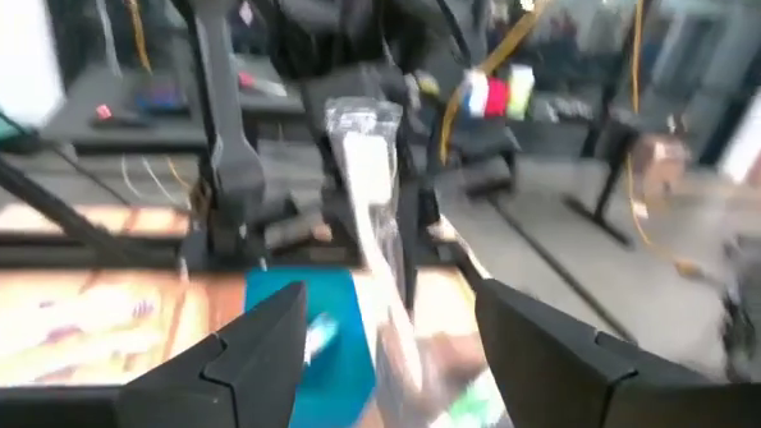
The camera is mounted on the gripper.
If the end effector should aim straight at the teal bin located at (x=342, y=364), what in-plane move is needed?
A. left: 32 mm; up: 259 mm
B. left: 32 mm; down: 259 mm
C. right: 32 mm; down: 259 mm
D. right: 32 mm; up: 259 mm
B.
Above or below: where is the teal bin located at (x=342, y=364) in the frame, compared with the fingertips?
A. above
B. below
B.
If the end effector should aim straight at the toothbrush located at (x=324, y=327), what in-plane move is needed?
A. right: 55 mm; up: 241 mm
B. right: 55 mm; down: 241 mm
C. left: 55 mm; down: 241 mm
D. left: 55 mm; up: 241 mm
C.
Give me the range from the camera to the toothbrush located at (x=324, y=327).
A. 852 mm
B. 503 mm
B.
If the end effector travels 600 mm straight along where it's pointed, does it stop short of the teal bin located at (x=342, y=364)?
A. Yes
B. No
B.
